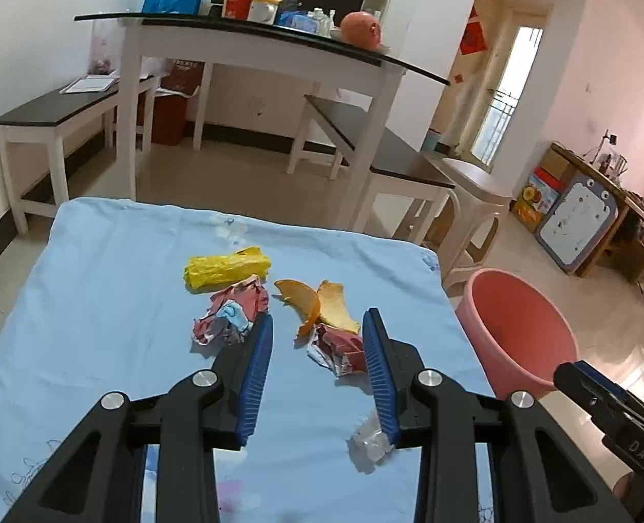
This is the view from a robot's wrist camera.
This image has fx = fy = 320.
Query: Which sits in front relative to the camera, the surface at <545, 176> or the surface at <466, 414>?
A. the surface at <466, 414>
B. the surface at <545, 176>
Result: A.
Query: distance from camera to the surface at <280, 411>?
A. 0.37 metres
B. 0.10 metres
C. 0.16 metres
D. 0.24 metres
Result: D.
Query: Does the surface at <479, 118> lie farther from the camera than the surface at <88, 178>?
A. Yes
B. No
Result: A.
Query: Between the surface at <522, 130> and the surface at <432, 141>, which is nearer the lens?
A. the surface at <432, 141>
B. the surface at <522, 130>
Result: B.
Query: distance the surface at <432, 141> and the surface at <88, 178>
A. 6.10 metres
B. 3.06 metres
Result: B.
